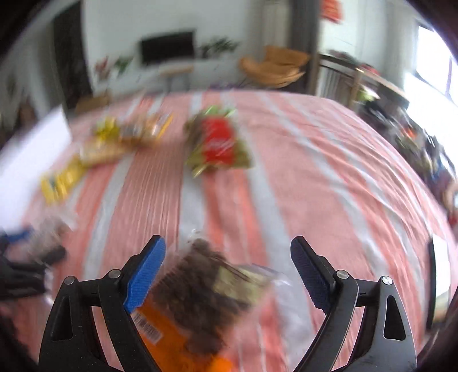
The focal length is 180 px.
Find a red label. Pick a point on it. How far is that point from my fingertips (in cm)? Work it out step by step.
Where the fingertips would meet: at (228, 238), depth ≈ 12.9 cm
Red label: at (218, 133), depth ≈ 19.0 cm
Ahead = object depth - fingertip depth = 19.0 - 12.9 = 6.1 cm
Right of the fingertips ≈ -1.0 cm
Down from the fingertips ≈ -9.8 cm
Distance = sqrt(ahead^2 + right^2 + down^2) = sqrt(6.1^2 + (-1.0)^2 + (-9.8)^2) = 11.6 cm
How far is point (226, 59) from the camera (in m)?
2.13
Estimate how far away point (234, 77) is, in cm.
228.1
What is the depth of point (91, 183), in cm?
21.1
